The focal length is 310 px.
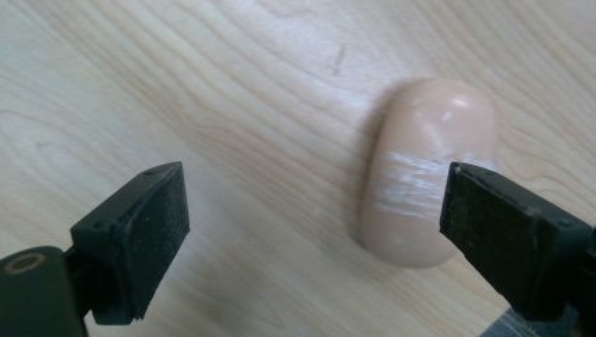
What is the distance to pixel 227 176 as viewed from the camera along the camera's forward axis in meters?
0.150

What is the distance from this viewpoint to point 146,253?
71mm

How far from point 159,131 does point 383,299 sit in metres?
0.149

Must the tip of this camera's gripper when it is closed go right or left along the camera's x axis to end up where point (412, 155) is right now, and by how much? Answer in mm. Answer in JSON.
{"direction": "right", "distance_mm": 42}

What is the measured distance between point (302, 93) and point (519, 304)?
0.369 ft

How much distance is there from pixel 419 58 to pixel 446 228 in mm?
90

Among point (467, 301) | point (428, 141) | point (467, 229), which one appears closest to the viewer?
point (467, 229)

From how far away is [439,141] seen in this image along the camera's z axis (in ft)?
0.444

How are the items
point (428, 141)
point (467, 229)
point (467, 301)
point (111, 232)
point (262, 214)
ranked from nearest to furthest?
1. point (111, 232)
2. point (467, 229)
3. point (428, 141)
4. point (262, 214)
5. point (467, 301)

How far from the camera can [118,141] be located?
0.142m

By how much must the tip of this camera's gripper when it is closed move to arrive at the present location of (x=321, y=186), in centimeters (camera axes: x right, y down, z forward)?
(0.3, 0.0, 4.3)

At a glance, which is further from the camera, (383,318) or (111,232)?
(383,318)

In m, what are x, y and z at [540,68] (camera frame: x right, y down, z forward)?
(0.123, -0.051, 0.152)

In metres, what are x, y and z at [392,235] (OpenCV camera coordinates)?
(0.044, 0.030, 0.138)

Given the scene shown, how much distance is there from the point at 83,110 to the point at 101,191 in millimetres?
39

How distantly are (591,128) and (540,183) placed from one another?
37 mm

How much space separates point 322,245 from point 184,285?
7.6 cm

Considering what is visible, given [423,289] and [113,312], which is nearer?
[113,312]

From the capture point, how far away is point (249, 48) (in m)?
0.139

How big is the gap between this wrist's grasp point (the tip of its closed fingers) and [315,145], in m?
0.044

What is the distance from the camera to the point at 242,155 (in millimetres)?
149

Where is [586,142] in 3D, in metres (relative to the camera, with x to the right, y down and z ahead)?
(0.156, -0.014, 0.163)

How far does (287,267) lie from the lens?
16.3cm

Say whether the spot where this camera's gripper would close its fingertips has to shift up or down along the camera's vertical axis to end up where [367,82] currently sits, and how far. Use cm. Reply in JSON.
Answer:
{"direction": "up", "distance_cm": 5.0}

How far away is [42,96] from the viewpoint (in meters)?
0.136

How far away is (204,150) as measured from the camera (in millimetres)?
147

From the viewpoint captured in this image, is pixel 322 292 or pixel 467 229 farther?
pixel 322 292
